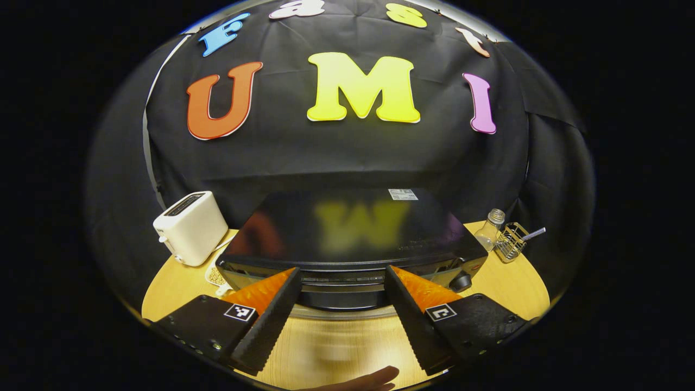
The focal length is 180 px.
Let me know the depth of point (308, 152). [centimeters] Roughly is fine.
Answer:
45 cm.
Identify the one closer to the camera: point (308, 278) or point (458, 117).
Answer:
Point (308, 278).
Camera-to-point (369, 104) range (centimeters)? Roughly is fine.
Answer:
41 cm.
